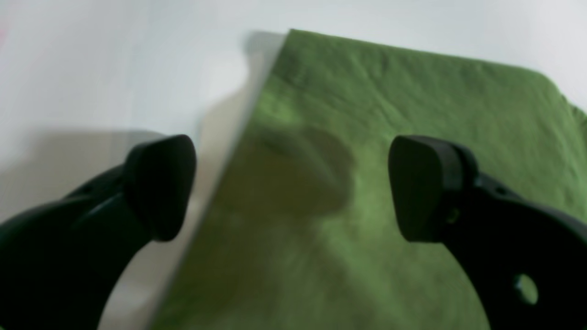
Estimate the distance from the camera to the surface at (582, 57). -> 0.190 metres
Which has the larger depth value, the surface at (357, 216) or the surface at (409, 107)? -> the surface at (409, 107)
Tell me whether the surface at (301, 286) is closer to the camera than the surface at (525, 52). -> yes
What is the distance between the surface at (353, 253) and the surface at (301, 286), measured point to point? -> 0.029 metres
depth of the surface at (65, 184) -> 0.100 metres
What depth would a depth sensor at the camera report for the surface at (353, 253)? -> 0.119 metres
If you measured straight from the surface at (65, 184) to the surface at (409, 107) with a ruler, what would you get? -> 0.171 metres
